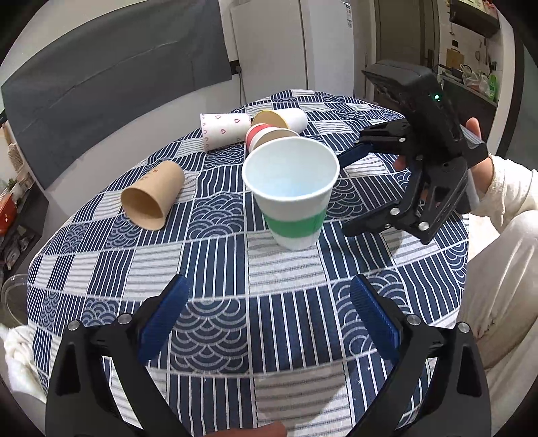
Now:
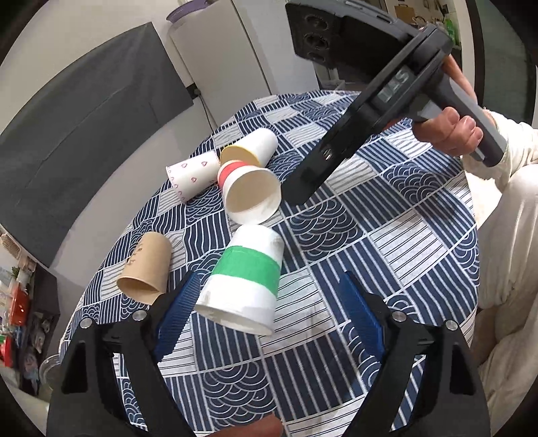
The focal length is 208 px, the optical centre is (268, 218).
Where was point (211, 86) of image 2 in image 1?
[253, 68]
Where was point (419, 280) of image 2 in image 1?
[410, 264]
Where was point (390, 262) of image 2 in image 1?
[387, 241]
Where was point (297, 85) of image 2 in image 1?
[334, 89]
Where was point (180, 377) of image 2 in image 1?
hidden
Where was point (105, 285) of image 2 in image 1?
[101, 207]
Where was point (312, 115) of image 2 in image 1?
[342, 115]
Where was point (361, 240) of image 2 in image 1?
hidden
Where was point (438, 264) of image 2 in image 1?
[429, 257]
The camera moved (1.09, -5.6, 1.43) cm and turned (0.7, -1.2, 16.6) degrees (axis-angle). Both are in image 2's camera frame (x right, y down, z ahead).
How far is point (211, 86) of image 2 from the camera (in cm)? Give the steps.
Same point in image 1: (253, 68)
Lens distortion: too large to triangulate
Depth by eye ≈ 91.9 cm
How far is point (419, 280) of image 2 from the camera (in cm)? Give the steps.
Same point in image 1: (410, 264)
Lens distortion: too large to triangulate
Depth by eye ≈ 15.9 cm
